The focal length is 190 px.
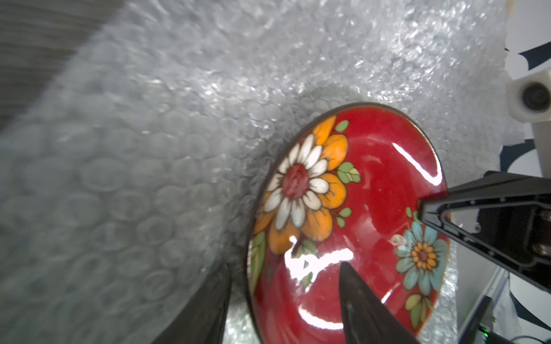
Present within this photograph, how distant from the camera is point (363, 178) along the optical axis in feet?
0.442

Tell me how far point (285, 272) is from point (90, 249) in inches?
3.26

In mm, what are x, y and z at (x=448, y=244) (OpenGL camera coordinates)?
(143, -60, -161)

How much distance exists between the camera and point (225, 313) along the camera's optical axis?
89 mm

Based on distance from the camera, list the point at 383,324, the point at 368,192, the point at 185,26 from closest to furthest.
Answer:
the point at 383,324 → the point at 185,26 → the point at 368,192

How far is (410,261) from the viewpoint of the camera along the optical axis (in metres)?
0.150

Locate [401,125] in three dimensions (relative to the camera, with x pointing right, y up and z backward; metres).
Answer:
(0.085, 0.027, -0.133)

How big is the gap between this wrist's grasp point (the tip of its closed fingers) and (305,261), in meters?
0.023

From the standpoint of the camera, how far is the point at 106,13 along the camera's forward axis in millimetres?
70

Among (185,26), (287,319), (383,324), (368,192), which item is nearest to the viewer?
(383,324)

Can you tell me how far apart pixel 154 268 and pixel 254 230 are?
1.72 inches

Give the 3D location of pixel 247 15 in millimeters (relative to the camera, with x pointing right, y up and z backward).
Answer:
(-14, 70, -94)

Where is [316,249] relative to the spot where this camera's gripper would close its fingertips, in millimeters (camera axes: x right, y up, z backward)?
(23, 5, -20)

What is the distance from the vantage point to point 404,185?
0.483 ft

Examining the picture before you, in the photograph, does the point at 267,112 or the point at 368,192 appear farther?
the point at 368,192

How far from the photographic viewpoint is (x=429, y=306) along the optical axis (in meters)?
0.149

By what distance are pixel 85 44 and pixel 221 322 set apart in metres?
0.114

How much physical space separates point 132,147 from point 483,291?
2.009ft

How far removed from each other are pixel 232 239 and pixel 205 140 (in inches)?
1.85

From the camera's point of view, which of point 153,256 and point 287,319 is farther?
point 287,319

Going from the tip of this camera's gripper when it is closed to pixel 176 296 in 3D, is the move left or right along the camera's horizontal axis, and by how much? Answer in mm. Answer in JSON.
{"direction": "left", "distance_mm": 44}

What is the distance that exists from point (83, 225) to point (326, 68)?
141mm

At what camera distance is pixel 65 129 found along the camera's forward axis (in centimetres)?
6.6

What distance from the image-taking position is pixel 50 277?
0.064 metres

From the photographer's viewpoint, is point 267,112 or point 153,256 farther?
point 267,112

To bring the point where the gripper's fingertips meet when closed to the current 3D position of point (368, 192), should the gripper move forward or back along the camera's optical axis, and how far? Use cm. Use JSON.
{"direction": "forward", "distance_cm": 4.2}

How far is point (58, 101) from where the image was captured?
0.065 metres
